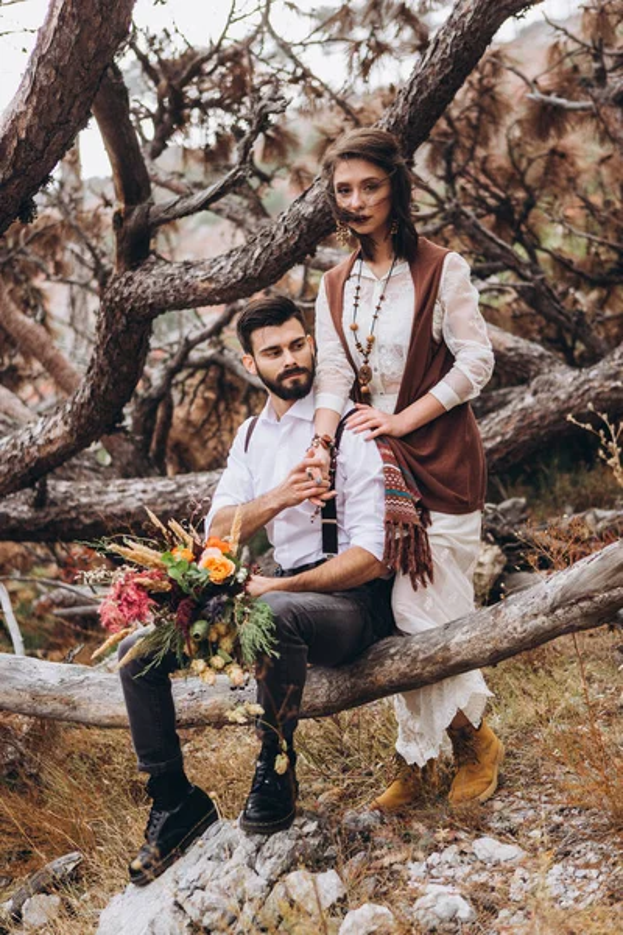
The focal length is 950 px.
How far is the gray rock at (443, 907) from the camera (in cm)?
251.8
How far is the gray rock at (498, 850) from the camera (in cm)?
277.5
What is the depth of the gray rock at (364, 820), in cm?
309.6
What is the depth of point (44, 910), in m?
3.133
